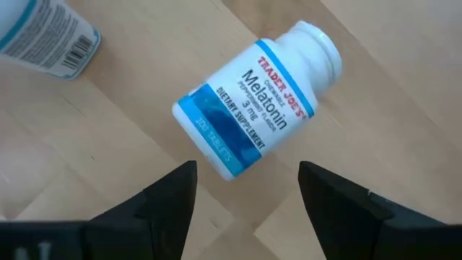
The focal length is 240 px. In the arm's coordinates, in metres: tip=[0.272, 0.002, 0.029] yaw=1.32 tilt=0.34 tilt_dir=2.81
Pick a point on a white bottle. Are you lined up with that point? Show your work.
White bottle: at (50, 40)
Where the gripper would land: (245, 158)
Gap right in the image ~ -0.091 m
Gap up in the image ~ 0.058 m
Image right, in the arm's axes = (cos(yaw), sin(yaw)) = (cos(1.32), sin(1.32)) = (0.248, 0.969)
Image up, in the arm's axes = (-sin(yaw), cos(yaw)) = (-0.969, 0.248)
Move = gap right * image right + gap up * image up = -0.091 * (0.248, 0.969) + 0.058 * (-0.969, 0.248) = (-0.079, -0.074) m
New position = tip + move = (0.272, 0.002) + (-0.079, -0.074) = (0.193, -0.072) m
Distance to move = sqrt((-0.079)**2 + (-0.074)**2) = 0.108 m
Lined up (within 0.02 m)? 0.108 >= 0.02, so no
